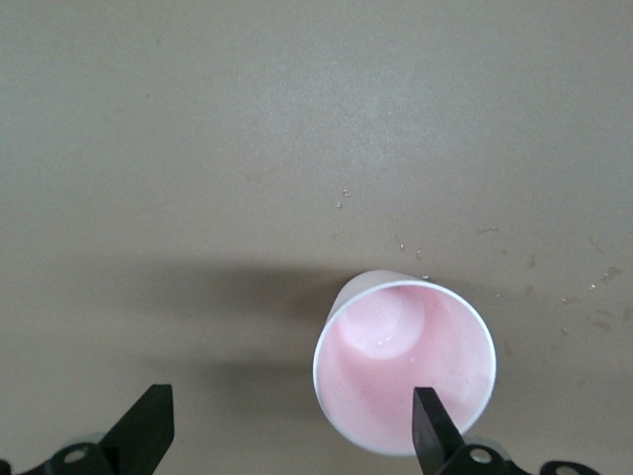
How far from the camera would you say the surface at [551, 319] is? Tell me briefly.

Its depth is about 0.25m.

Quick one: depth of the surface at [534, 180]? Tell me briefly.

Approximately 0.24m.

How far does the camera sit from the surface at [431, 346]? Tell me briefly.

About 0.23m.

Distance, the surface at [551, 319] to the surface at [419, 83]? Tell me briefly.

That's roughly 0.16m.

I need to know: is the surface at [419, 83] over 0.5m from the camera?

no

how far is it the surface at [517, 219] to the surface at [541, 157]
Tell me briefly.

Around 0.04m.

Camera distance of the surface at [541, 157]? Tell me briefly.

Somewhere near 0.23m.

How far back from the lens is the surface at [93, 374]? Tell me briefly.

I'd estimate 0.25m.

